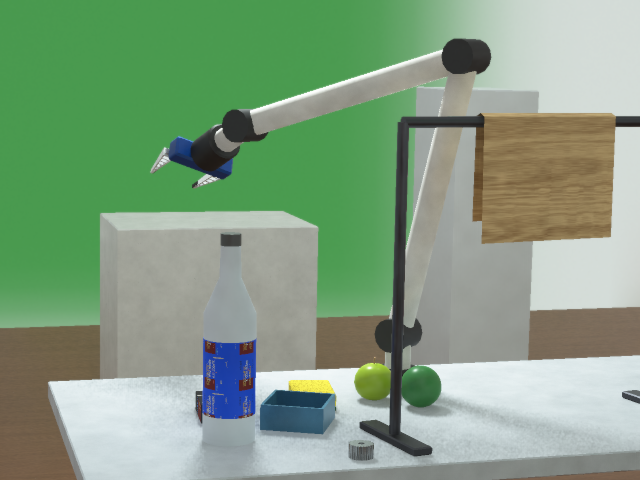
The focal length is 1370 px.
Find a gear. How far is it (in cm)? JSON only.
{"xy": [361, 450], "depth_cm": 188.7}
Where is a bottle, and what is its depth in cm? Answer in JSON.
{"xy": [229, 354], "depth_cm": 192.7}
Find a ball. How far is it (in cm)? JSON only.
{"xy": [421, 386], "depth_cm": 215.3}
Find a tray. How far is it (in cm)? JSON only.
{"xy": [297, 411], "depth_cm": 202.1}
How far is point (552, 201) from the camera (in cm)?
204.7
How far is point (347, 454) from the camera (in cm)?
191.7
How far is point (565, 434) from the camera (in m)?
2.044
